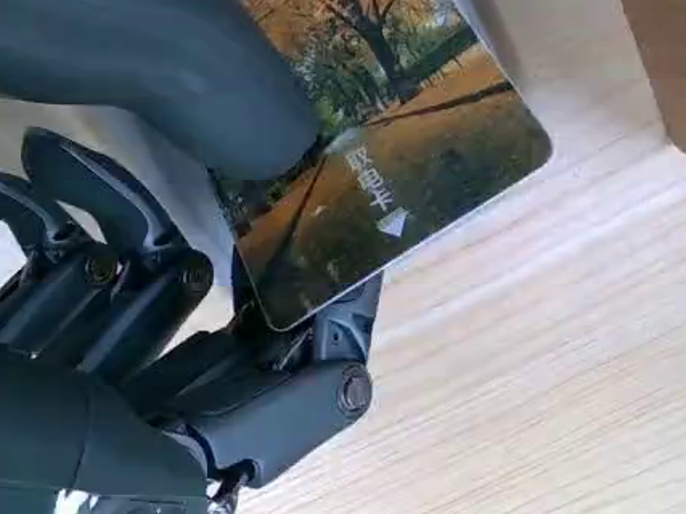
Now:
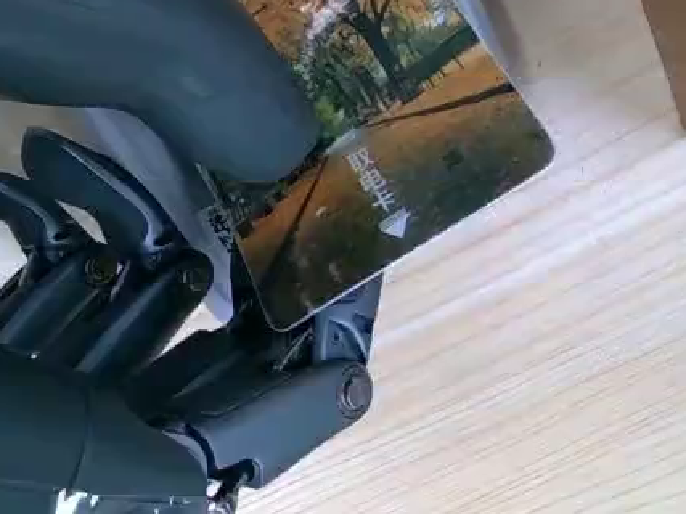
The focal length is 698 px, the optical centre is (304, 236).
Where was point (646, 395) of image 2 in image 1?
[637, 388]
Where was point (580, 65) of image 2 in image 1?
[573, 77]
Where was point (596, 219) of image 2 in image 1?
[588, 220]
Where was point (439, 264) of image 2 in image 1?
[442, 263]
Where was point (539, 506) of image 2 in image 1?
[536, 496]
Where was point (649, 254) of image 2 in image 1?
[638, 253]
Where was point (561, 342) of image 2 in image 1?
[556, 338]
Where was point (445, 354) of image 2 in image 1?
[448, 349]
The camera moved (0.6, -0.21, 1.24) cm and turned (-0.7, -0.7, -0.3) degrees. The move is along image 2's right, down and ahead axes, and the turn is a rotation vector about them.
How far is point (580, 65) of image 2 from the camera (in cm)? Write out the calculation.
In image 1: (573, 77)
Lens distortion: small
With the camera's turn undone = (573, 77) rotated by (0.7, 0.7, 0.3) degrees = (584, 69)
Parallax in x = 584 − 580 = 4 px, too small to triangulate
Depth by eye ≈ 17.6 cm
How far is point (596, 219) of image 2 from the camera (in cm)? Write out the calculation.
In image 1: (588, 220)
Lens distortion: small
With the camera's turn undone = (588, 220) rotated by (0.7, 0.7, 0.3) degrees = (598, 213)
Parallax in y = 213 − 219 = -6 px, too small to triangulate
Depth by eye ≈ 19.7 cm
